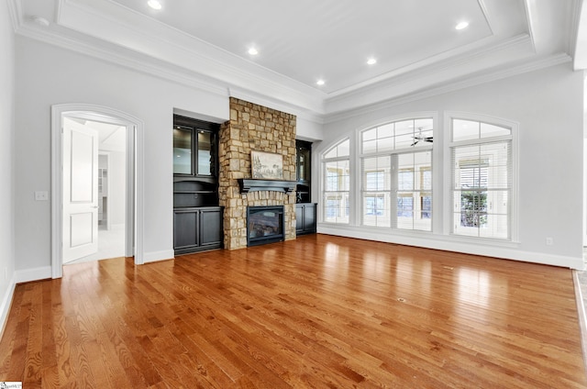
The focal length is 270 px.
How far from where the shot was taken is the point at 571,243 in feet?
14.5

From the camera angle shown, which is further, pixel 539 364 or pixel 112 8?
pixel 112 8

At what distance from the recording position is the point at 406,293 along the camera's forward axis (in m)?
3.24

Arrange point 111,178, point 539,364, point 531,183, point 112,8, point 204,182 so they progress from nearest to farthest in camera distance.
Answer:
point 539,364 → point 112,8 → point 531,183 → point 204,182 → point 111,178

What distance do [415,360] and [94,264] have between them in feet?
15.9

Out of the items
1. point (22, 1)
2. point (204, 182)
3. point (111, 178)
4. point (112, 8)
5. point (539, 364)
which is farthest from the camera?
point (111, 178)

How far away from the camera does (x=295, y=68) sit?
5566 millimetres

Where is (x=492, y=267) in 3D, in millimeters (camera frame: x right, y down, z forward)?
(3242, 1185, 4426)

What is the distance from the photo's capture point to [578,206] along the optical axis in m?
4.38

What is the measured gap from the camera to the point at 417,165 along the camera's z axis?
6.22 meters

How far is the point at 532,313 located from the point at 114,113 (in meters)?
5.95

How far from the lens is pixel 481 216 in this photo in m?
5.33

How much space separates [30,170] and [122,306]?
2.41m

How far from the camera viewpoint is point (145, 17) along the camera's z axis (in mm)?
3932

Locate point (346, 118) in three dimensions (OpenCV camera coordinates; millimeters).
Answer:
(1455, -2087, 7512)

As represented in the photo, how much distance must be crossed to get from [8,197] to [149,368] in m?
2.78

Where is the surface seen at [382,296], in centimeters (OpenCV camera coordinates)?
(103, 117, 312)

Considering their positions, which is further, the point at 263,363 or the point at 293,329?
the point at 293,329

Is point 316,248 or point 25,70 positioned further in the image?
point 316,248

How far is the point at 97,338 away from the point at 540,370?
327 centimetres

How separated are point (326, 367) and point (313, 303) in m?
1.09

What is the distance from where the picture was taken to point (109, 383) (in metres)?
1.68

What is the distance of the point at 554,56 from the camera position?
4469 millimetres
